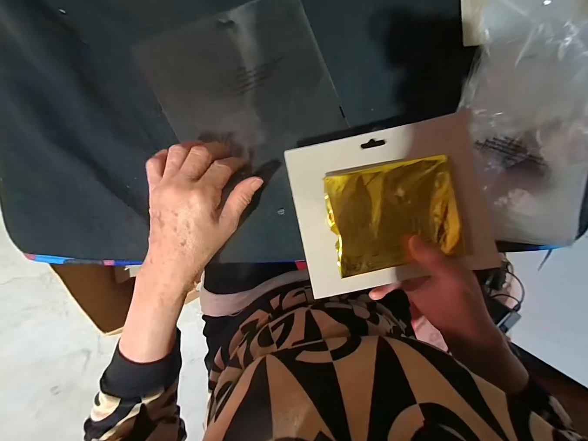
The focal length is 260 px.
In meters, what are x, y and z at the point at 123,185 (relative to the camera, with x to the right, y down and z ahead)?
(-0.199, -0.040, 0.298)

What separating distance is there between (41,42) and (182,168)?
0.206 m

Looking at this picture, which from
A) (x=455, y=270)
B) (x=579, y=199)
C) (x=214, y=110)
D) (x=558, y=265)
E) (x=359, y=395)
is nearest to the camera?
(x=359, y=395)

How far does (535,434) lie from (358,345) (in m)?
0.141

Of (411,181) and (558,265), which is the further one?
(558,265)

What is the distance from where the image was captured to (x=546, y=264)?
0.646 meters

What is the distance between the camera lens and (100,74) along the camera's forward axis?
0.283 meters

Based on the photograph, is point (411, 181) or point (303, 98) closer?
point (411, 181)

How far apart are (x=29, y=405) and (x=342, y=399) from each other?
137.8cm

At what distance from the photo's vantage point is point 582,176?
35.5 cm

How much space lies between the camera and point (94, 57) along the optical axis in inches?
11.06

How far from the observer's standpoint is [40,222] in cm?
29.6

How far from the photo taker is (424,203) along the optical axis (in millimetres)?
267

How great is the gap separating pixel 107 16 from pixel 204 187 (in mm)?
229

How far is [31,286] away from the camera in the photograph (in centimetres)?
91.0

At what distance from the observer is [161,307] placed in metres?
0.251

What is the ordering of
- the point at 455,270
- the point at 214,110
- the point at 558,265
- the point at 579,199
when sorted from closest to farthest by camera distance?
the point at 455,270
the point at 214,110
the point at 579,199
the point at 558,265

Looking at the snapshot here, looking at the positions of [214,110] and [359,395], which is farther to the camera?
[214,110]

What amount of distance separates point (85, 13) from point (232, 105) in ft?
0.578

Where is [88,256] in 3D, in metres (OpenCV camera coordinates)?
(-0.245, 0.043, 0.305)

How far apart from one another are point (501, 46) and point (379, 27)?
0.149 m

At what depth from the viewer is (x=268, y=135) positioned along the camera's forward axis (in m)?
0.318

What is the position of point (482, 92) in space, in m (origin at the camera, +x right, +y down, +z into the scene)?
(0.245, -0.166, 0.333)
